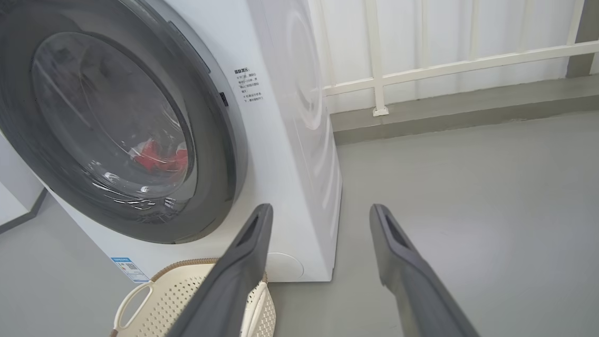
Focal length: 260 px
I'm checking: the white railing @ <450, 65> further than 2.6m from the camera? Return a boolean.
false
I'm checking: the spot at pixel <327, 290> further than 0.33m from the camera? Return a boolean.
true
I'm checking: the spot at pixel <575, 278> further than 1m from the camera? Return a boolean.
false
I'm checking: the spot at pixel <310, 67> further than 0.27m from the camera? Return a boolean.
true
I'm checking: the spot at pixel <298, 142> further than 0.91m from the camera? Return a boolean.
false
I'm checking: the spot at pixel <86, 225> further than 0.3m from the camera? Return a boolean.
true
